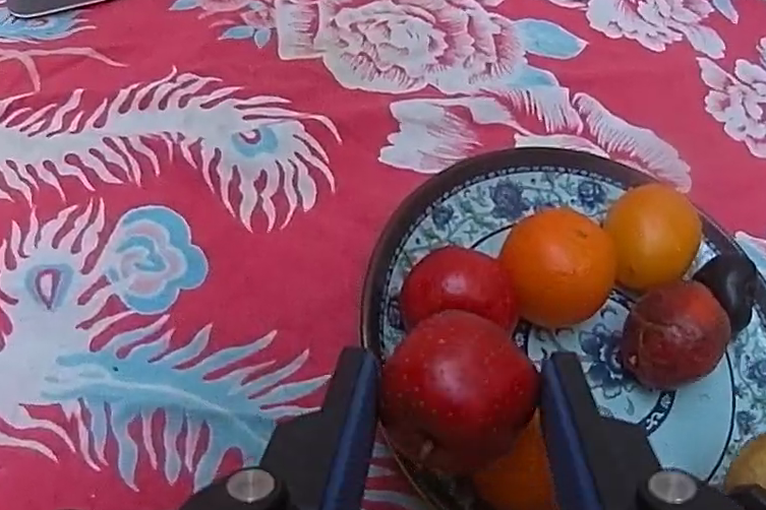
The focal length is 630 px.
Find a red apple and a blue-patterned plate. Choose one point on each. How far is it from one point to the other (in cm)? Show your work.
Red apple: pixel (459, 391), depth ≈ 11.5 cm
Blue-patterned plate: pixel (696, 428), depth ≈ 17.6 cm
Difference in the image plane ≈ 8.2 cm
Depth difference = 17.6 − 11.5 = 6.1 cm
Total distance = √(difference in the image plane² + depth difference²) = √(8.2² + 6.1²) = 10.2 cm
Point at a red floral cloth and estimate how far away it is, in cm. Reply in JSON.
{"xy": [52, 263], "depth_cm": 15.1}
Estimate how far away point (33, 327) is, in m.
0.138
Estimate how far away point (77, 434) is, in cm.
12.7
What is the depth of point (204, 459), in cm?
13.5
